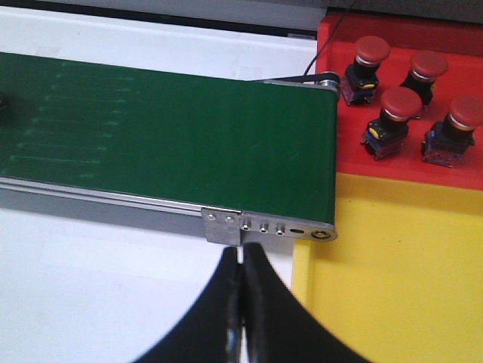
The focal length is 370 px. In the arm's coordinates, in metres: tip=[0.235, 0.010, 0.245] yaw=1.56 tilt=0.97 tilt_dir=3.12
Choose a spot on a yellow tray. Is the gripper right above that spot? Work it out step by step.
Yellow tray: pixel (395, 286)
Where the gripper would land: below the picture
Error right in the picture ≈ 0.136 m
Error up in the picture ≈ 0.069 m
Picture right, in the arm's axes = (cos(yaw), sin(yaw)) = (cos(1.56), sin(1.56)) = (0.011, 1.000)
Picture up, in the arm's axes = (-sin(yaw), cos(yaw)) = (-1.000, 0.011)
Move = error right × picture right + error up × picture up = 0.136 × (0.011, 1.000) + 0.069 × (-1.000, 0.011) = (-0.068, 0.137) m
Target = tip + move = (0.235, 0.010) + (-0.068, 0.137) = (0.167, 0.147) m
Distance to move = √((-0.068)² + 0.137²) = 0.153 m
Lined up (within 0.02 m)? 0.153 ≥ 0.02, so no
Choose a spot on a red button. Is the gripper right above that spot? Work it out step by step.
Red button: pixel (373, 48)
Where the gripper would land: below the picture
Error right in the picture ≈ 0.141 m
Error up in the picture ≈ 0.296 m
Picture right, in the arm's axes = (cos(yaw), sin(yaw)) = (cos(1.56), sin(1.56)) = (0.011, 1.000)
Picture up, in the arm's axes = (-sin(yaw), cos(yaw)) = (-1.000, 0.011)
Move = error right × picture right + error up × picture up = 0.141 × (0.011, 1.000) + 0.296 × (-1.000, 0.011) = (-0.294, 0.144) m
Target = tip + move = (0.235, 0.010) + (-0.294, 0.144) = (-0.059, 0.154) m
Distance to move = √((-0.294)² + 0.144²) = 0.327 m
Lined up (within 0.02 m)? 0.327 ≥ 0.02, so no
